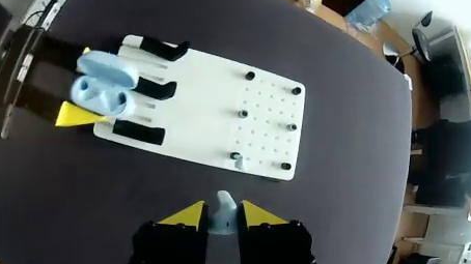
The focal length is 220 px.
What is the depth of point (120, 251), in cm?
24.5
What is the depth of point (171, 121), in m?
0.286
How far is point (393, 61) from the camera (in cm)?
150.5
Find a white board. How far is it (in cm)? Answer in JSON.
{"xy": [202, 121], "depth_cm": 29.7}
